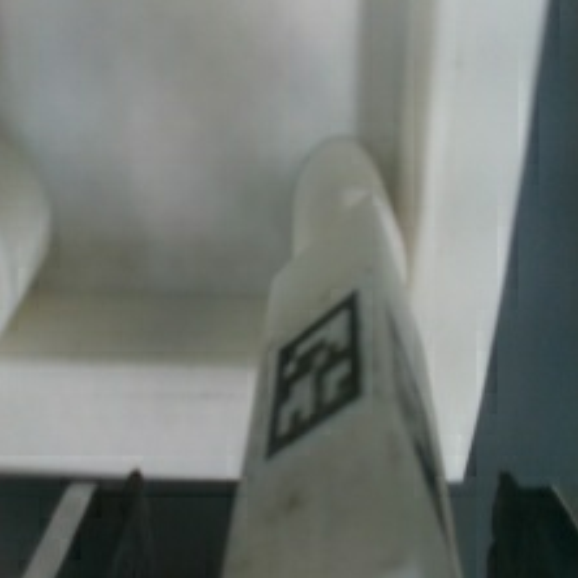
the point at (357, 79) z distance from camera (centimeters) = 13
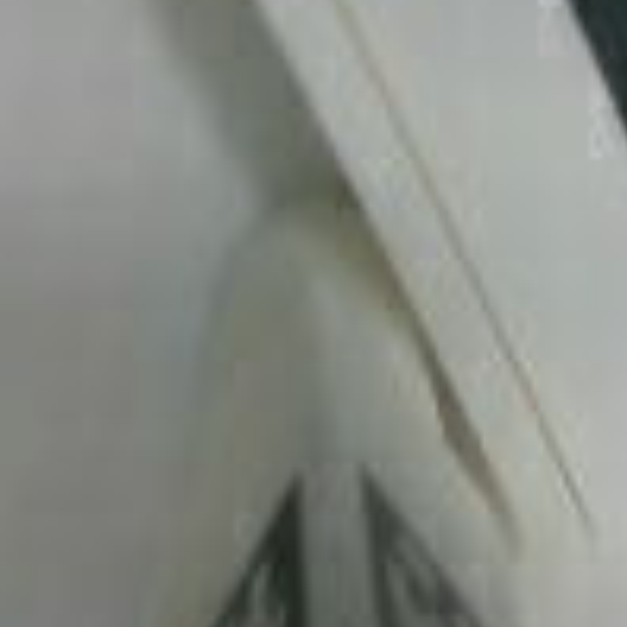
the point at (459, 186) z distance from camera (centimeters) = 12
